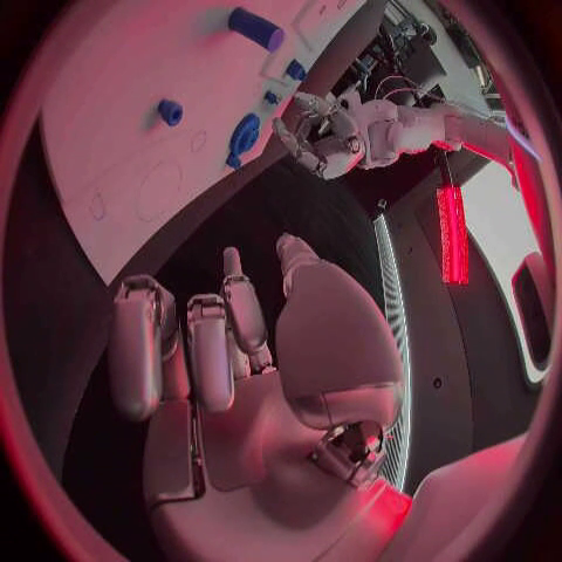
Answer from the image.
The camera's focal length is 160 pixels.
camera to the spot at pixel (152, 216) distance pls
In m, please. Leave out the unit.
0.143

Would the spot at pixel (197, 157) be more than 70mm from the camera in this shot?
Yes.

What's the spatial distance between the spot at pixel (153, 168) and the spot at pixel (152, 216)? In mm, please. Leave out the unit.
55

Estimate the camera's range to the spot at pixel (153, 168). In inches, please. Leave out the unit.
4.1

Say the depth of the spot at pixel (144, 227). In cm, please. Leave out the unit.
14.0

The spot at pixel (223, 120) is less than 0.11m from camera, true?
No.

